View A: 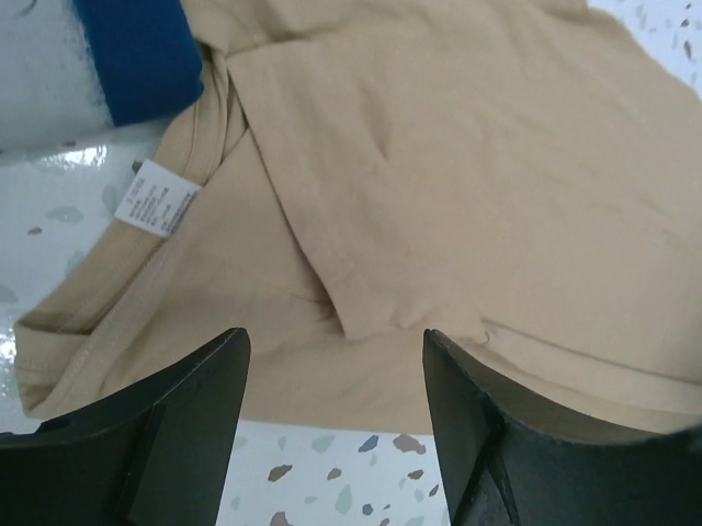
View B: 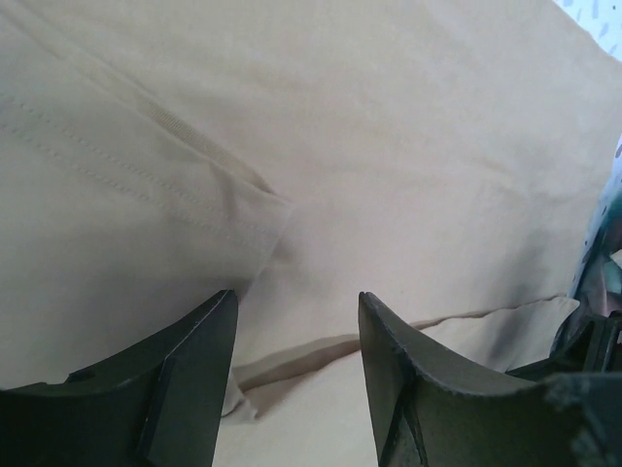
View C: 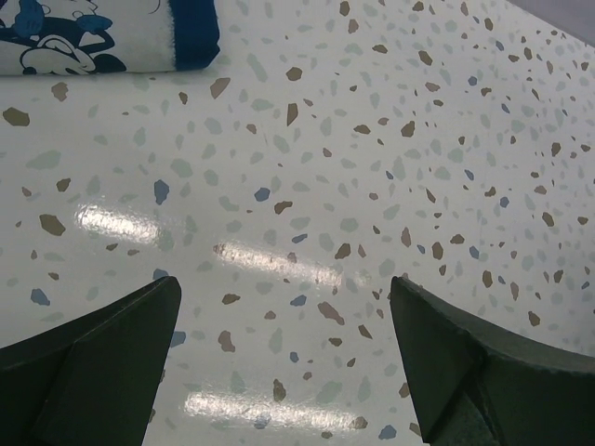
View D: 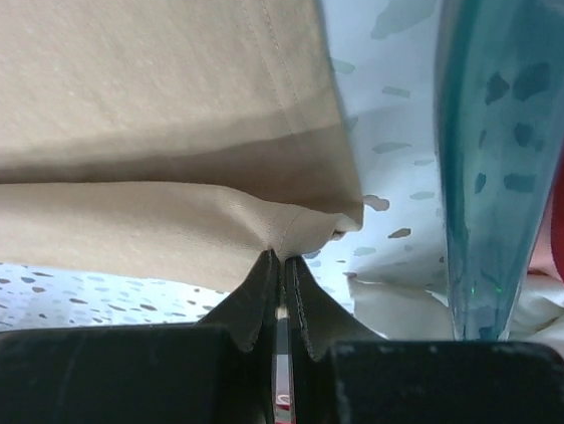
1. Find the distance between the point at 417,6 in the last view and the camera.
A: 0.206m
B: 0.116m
B
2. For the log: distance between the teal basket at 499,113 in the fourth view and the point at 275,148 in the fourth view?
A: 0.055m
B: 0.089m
B
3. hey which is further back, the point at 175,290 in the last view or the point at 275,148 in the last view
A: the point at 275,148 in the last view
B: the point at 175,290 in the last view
B
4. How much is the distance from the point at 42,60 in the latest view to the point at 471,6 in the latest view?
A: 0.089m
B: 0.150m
B
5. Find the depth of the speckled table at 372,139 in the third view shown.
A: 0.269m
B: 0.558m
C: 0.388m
C
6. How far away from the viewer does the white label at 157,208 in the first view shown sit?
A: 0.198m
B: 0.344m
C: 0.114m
A
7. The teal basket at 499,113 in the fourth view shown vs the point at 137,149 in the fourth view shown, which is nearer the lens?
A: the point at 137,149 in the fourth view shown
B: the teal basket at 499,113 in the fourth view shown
B
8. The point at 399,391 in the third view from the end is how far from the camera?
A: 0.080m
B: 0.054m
A
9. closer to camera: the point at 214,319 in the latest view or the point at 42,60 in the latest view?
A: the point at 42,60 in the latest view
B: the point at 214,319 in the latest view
B
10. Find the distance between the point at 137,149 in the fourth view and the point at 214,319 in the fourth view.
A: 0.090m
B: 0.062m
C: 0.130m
C
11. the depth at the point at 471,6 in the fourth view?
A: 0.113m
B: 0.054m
A
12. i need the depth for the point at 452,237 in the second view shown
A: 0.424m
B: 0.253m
B
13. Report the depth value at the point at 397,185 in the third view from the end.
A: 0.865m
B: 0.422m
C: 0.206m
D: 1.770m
C
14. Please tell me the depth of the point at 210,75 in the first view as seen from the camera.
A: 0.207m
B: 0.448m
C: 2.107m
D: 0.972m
A
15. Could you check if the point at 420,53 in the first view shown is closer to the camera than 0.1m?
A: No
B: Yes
A
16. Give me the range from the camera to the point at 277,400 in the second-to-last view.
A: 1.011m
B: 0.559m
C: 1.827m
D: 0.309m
D
